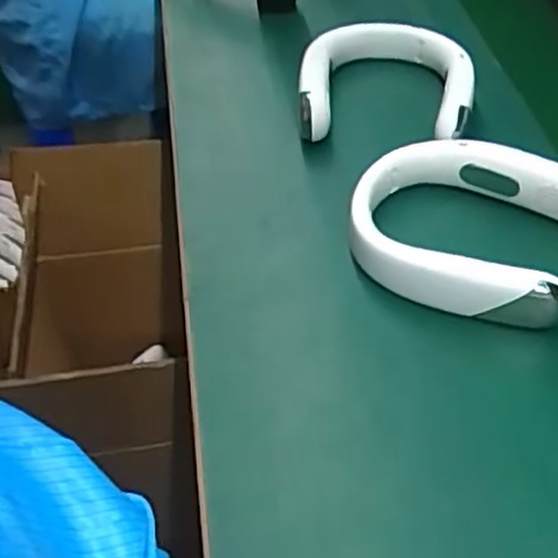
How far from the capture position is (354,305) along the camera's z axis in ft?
1.948

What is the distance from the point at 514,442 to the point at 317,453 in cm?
14.2

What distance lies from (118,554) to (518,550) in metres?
0.260

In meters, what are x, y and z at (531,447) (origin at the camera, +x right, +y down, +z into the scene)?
(0.182, 0.122, 0.502)

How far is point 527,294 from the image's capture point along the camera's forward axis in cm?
54.2

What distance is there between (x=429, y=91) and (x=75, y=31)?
2.031 ft

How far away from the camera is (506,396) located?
1.754 ft

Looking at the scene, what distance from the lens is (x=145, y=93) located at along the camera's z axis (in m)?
1.218

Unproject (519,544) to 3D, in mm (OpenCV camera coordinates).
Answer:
(157, 174, 455)

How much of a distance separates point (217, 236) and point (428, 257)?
0.198 metres

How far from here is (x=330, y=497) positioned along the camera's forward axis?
1.615 feet

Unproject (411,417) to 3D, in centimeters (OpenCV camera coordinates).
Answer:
(9.9, 10.3, 53.1)

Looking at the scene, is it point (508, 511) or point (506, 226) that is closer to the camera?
point (508, 511)

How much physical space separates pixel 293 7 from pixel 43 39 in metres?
0.458

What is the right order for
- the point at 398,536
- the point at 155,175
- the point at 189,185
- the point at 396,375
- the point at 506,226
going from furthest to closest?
the point at 155,175
the point at 189,185
the point at 506,226
the point at 396,375
the point at 398,536

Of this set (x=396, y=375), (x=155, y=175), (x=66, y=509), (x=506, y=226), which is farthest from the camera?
(x=155, y=175)

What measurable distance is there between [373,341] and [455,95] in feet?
0.873

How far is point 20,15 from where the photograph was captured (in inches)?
42.41

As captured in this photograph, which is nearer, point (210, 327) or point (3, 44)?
point (210, 327)

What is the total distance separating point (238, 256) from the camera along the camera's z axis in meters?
0.639

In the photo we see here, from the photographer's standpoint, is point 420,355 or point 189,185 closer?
point 420,355

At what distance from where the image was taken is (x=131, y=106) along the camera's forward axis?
124.2 cm

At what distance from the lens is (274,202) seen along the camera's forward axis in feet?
2.207
